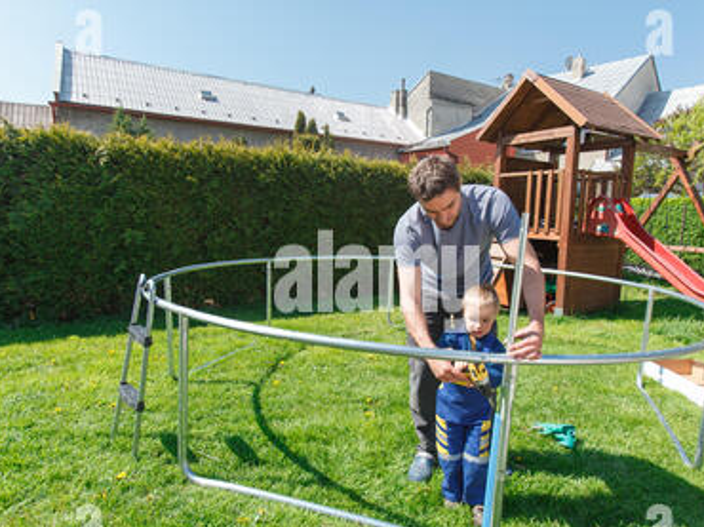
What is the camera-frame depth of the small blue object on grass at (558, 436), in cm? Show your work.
Edge pixels: (534, 424), (576, 445)
True size across the line of sight ≈ 37.1 cm
Size in pixels = √((576 − 534)² + (445 − 424)²) = 47 px
Focal length ≈ 470 px
Distance = focal length × true size ÷ size in pixels = 470 × 37.1 ÷ 47 = 371.0 cm
